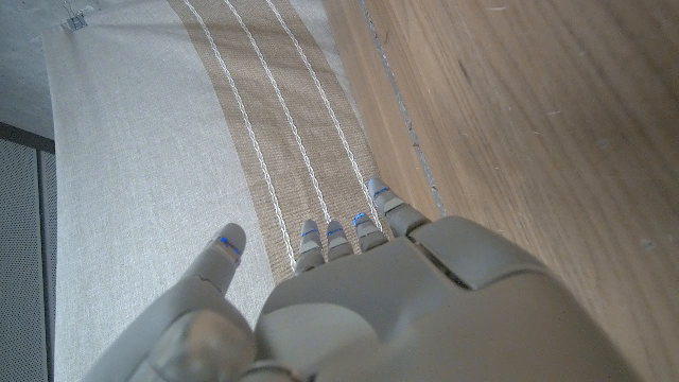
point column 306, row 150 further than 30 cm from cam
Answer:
Yes.
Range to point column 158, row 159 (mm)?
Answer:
628 mm from the camera.
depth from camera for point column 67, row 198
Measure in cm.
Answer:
Looks like 61.1 cm.
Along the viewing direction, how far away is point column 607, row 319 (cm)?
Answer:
That's 13.5 cm.
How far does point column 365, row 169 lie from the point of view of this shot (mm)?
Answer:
It's about 584 mm away.
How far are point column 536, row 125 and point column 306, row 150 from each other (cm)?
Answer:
roughly 50.7 cm
